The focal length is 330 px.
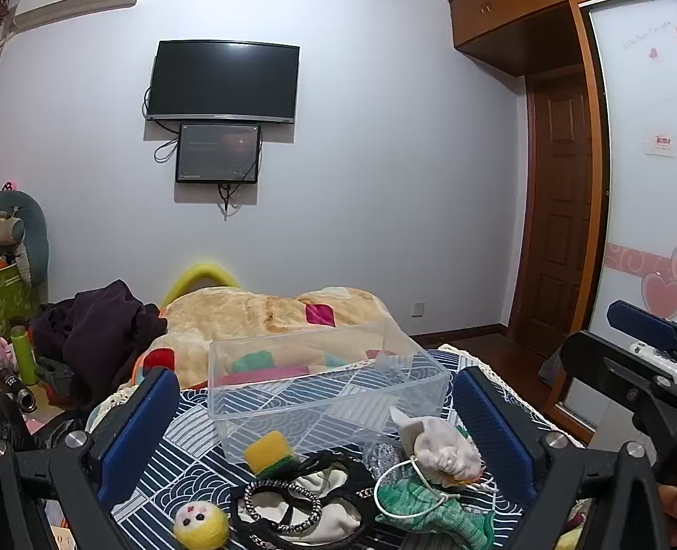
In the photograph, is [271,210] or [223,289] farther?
[271,210]

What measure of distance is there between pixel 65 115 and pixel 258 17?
45.67 inches

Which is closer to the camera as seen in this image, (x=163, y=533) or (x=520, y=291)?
(x=163, y=533)

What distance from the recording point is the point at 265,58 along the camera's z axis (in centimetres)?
135.9

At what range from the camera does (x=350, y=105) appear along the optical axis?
5.376 ft

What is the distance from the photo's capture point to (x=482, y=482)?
26.2cm

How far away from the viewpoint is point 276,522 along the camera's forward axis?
211 mm

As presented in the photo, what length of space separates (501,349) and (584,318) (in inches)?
41.86

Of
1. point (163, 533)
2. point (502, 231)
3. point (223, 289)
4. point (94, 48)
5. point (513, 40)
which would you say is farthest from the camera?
point (502, 231)

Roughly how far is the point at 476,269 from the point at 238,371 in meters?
2.107

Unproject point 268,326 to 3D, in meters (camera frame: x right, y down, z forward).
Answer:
(-0.183, 0.136, 0.840)

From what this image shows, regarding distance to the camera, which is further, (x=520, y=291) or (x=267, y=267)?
(x=520, y=291)

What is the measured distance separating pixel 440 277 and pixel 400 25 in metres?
1.671

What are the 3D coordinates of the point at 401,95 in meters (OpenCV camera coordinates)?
(0.390, -1.060, 1.723)

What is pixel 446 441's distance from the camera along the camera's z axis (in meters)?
0.251

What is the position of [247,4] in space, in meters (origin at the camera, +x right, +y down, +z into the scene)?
(-0.470, -1.492, 1.297)

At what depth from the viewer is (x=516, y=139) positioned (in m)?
2.104

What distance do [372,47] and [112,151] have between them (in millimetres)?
1542

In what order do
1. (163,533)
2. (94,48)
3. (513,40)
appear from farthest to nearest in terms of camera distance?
(513,40), (94,48), (163,533)

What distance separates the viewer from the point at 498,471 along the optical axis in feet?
0.252

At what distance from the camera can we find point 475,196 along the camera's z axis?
205.9cm

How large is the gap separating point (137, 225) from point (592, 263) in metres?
2.100

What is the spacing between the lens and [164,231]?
4.772ft
